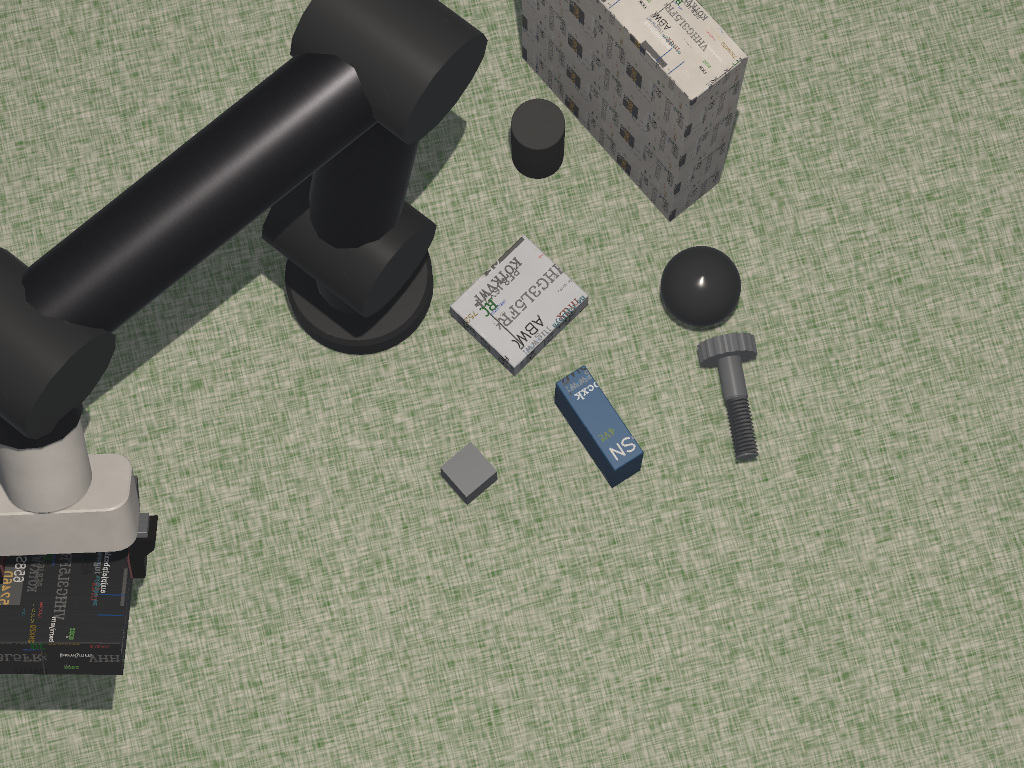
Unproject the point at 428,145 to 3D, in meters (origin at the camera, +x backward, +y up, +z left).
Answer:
(-2.139, 0.203, 0.071)

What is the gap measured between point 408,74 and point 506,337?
0.416m

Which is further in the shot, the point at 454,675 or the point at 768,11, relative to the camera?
the point at 768,11

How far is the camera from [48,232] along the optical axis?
6.957ft

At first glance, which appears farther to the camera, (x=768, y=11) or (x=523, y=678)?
(x=768, y=11)

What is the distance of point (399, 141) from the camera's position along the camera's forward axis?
1790 millimetres

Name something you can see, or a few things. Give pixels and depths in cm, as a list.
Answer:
- cylinder (537, 138): 206.2 cm
- block (469, 473): 203.3 cm

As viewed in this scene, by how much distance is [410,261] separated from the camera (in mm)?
1971

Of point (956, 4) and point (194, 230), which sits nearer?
point (194, 230)

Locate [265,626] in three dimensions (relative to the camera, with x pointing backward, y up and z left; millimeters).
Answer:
(-2036, -197, 200)

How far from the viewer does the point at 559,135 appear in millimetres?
2062

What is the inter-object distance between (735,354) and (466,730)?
0.376 m

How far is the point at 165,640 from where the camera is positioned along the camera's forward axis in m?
2.033

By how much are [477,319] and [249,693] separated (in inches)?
14.05

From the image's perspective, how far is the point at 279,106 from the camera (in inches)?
67.29

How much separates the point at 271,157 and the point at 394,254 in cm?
22.2

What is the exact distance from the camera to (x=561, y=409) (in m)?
2.067

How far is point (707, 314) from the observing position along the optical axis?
6.721 feet
